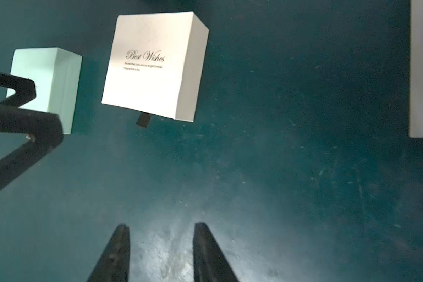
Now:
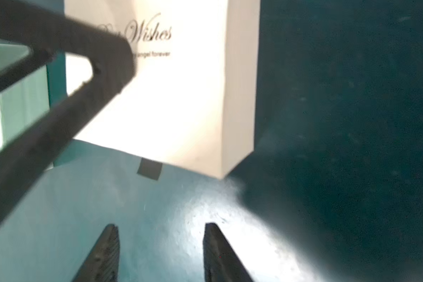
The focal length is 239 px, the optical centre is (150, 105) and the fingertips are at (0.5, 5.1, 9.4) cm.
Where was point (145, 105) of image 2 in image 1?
[149, 87]
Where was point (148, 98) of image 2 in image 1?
[150, 84]
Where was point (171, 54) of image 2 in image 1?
[162, 68]
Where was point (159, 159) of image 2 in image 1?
[149, 112]
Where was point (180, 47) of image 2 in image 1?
[166, 67]
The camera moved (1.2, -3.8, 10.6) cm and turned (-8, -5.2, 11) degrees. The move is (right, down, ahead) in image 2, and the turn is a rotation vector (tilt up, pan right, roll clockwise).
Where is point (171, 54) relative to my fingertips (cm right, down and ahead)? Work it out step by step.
Match in image 1: (162, 68)
Lens distortion: small, but non-square pixels can throw off triangulation
Estimated depth ≈ 8.0 cm
Right of the camera = (x − centre x) × depth / focal length = (171 − 150) × 8.0 / 239 = 0.7 cm
Down from the camera = (y − centre y) × depth / focal length = (54 − 105) × 8.0 / 239 = -1.7 cm
From the fingertips = (right, down, depth) − fingertips = (0.7, -1.7, 8.0) − (0.5, 5.1, 9.4) = (0.2, -6.8, -1.4) cm
Between the fingers? no
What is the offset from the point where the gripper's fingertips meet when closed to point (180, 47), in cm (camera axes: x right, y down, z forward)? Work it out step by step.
Match in image 1: (166, 67)
Lens distortion: small, but non-square pixels can throw off triangulation
Estimated depth ≈ 7.8 cm
Right of the camera = (x − centre x) × depth / focal length = (180 − 150) × 7.8 / 239 = 1.0 cm
Down from the camera = (y − centre y) × depth / focal length = (47 − 105) × 7.8 / 239 = -1.9 cm
From the fingertips = (right, down, depth) − fingertips = (1.0, -1.9, 7.8) − (0.5, 5.1, 9.4) = (0.5, -7.0, -1.6) cm
Between the fingers? no
